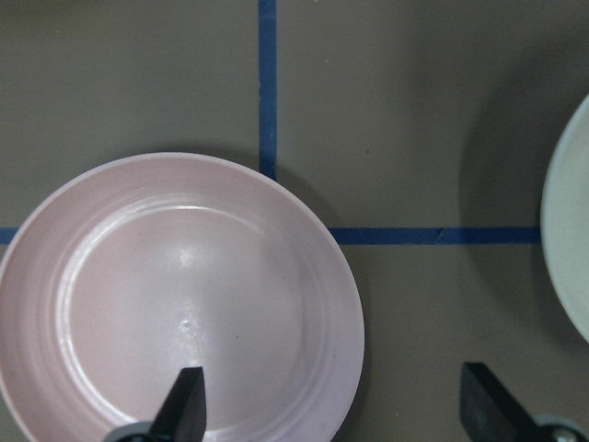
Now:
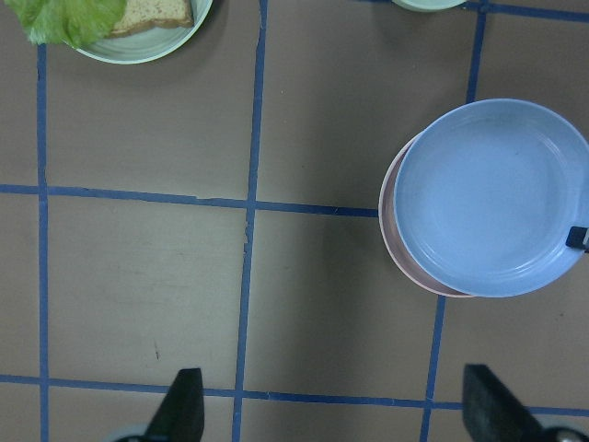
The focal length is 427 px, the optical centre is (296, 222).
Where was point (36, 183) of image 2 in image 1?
out of view
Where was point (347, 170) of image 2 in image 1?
[461, 151]
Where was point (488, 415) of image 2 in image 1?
on the gripper
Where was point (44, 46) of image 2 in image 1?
out of view
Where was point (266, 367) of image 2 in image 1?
out of view
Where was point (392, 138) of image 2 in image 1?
[553, 76]
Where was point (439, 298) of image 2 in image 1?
out of view
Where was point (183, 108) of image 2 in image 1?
[111, 45]
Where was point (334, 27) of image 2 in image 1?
out of view
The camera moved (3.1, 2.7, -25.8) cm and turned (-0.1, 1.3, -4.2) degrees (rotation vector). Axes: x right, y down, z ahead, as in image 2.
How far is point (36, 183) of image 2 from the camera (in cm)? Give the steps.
Same point in image 1: out of view, so can't triangulate
Depth by eye ≈ 49.4 cm
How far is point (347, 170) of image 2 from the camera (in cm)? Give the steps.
Same point in image 1: (461, 151)
Lens distortion: small
Corrected for the turn = (461, 151) rotated by (0.1, -1.3, 4.2) degrees = (455, 163)
Parallax in x = 455 − 347 = 108 px
Pixels from centre = 455 − 296 = 159 px
Depth = (focal length × move right − pixels from centre × move ahead) ÷ parallax = (427 × 3.1 − 159 × (-25.8)) ÷ 108 = (1323.7 − (-4102.2)) ÷ 108 = 5425.9 ÷ 108 = 50.2 cm
